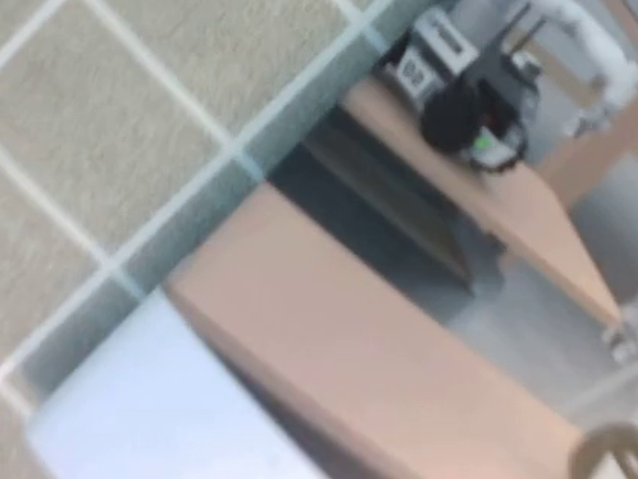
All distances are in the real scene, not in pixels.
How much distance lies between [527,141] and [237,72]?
0.07 m

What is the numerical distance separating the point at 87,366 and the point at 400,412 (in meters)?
0.07

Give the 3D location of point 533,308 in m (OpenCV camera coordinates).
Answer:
(0.046, 0.015, 0.196)

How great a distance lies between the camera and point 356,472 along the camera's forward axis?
20.5 cm

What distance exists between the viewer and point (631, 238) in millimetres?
192

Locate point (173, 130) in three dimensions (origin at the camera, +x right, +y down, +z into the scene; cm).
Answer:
(-3.3, -2.5, 21.0)

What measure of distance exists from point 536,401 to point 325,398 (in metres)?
0.05

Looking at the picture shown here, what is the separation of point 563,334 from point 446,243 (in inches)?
1.26

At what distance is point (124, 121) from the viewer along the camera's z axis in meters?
0.21

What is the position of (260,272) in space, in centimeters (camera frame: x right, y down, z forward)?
(-1.3, 0.7, 20.3)

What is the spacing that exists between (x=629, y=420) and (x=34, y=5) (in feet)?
0.52

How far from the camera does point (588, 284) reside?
0.637 ft

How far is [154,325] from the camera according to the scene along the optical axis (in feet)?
0.68

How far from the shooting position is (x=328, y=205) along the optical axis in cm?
20.0

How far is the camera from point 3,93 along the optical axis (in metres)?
0.21

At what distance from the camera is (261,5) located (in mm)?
203

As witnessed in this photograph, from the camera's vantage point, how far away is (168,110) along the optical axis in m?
0.21

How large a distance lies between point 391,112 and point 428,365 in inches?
2.18
